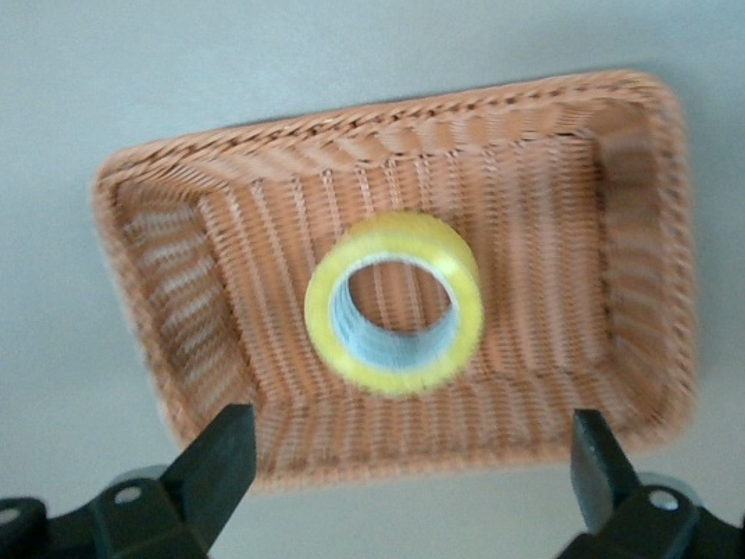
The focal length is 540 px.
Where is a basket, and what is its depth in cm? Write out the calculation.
Pixel: (613, 174)
Edges: (131, 319), (692, 251)
Size in pixels = √((692 − 131)² + (319 − 251)²) = 565 px
True size ≈ 34.4 cm
Depth = focal length × true size ÷ size in pixels = 540 × 34.4 ÷ 565 = 32.9 cm
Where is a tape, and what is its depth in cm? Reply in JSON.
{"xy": [396, 302], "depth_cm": 39.0}
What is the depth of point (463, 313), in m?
0.338
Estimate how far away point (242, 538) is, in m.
0.457
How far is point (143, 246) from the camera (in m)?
0.337
